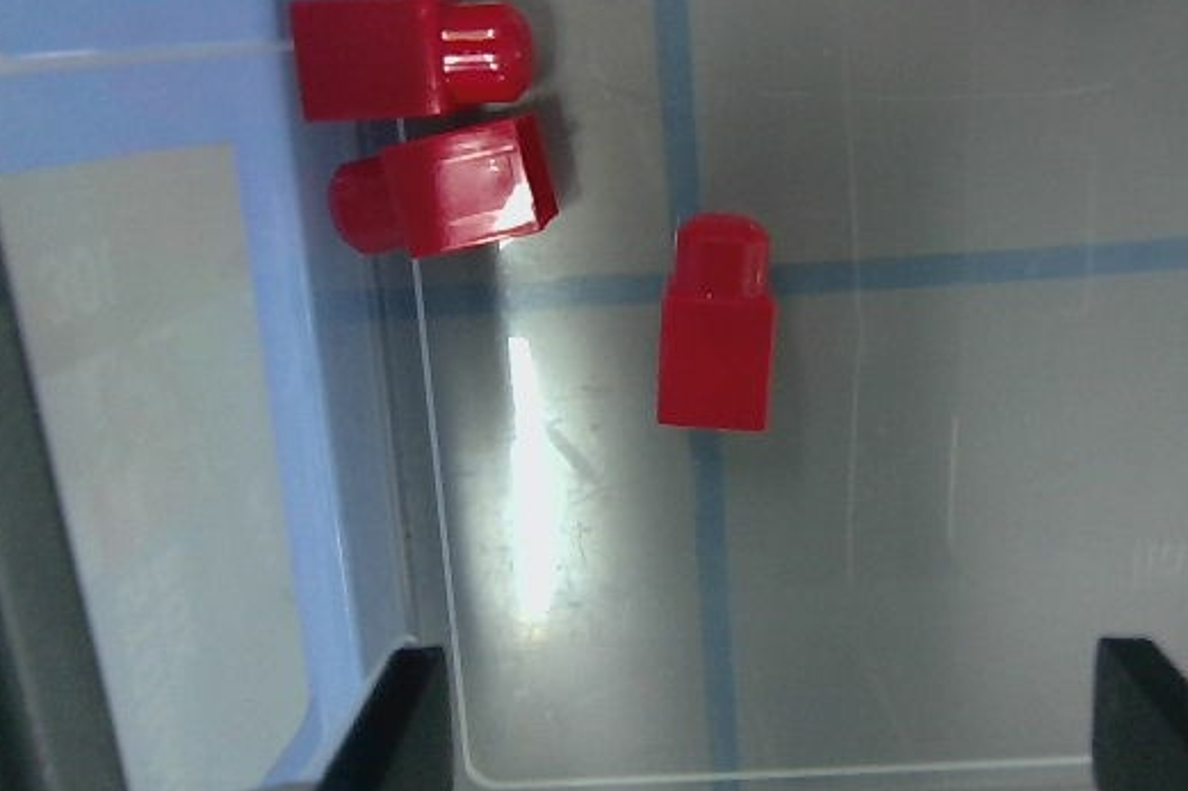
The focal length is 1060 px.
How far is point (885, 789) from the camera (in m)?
0.358
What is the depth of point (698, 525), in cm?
33.9
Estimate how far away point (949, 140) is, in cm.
31.2
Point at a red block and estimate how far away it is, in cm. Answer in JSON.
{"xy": [719, 317], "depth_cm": 28.3}
